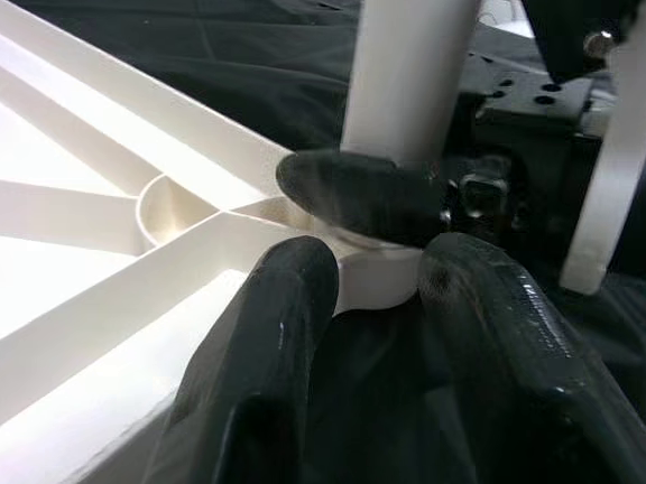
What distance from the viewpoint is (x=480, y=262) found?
7.6 cm

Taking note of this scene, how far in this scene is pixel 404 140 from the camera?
0.477 ft

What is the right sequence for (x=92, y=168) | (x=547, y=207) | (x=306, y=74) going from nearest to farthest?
(x=547, y=207) → (x=92, y=168) → (x=306, y=74)

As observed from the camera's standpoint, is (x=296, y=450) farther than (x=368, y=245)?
No

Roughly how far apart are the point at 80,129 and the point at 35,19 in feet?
0.332

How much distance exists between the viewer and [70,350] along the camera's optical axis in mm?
135

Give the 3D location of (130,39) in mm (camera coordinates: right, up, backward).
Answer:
(-159, 168, -378)

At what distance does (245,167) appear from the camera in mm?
213

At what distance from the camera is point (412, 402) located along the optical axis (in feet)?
0.556

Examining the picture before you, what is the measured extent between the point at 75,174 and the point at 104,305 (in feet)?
0.361

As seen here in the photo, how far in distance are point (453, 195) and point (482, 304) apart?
0.064 metres

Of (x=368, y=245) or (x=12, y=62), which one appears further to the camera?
(x=12, y=62)

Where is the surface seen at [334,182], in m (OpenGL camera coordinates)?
(0.004, 0.019, -0.143)

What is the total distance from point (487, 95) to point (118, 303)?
130 millimetres

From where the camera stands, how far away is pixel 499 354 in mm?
62

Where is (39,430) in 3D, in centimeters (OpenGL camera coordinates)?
(-7.4, -5.0, -12.3)

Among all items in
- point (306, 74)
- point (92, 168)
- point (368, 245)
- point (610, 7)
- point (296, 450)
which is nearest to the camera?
point (296, 450)

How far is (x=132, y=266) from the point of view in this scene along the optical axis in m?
0.145

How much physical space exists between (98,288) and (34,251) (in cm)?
6.7

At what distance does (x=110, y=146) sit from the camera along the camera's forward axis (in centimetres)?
21.8

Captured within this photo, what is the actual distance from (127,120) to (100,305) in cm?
14.2

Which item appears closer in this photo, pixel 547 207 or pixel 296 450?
pixel 296 450

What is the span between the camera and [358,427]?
16.0cm
